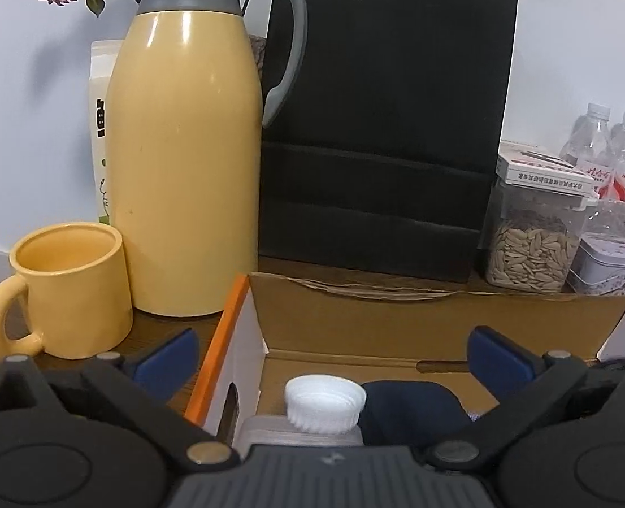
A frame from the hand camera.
Q1. What's the distance between the surface at <568, 219> and the surface at <94, 348>?
1: 31.2 cm 2: 46.5 cm
A1. 2

Q2. From the viewpoint of this shot, is the surface at <363, 365> under 14 cm away?
1: No 2: Yes
A2. 1

Q3. Could you estimate how far the surface at <56, 166> is from the camera?
1: 61.4 cm 2: 131.2 cm
A3. 1

Q4. what is distance between the surface at <363, 365> and the surface at <406, 38>
1: 17.5 cm 2: 30.9 cm
A4. 2

